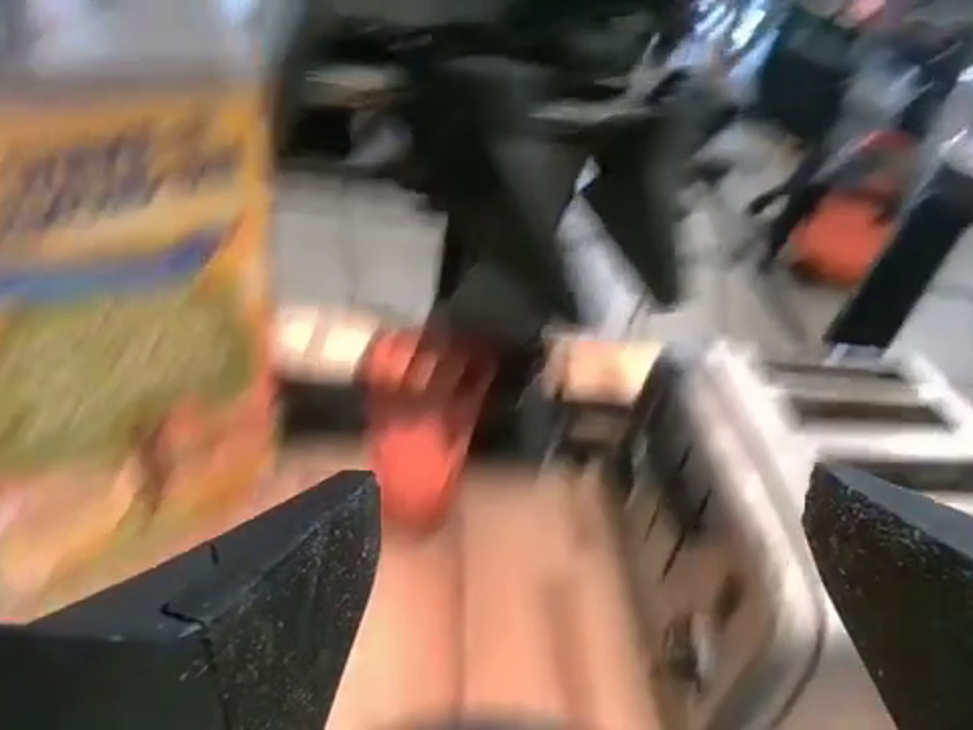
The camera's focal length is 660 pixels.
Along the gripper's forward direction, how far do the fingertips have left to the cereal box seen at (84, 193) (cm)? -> 23.1 cm
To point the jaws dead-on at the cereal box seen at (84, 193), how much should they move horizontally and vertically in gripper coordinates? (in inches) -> 9.2 in left, 1.0 in up
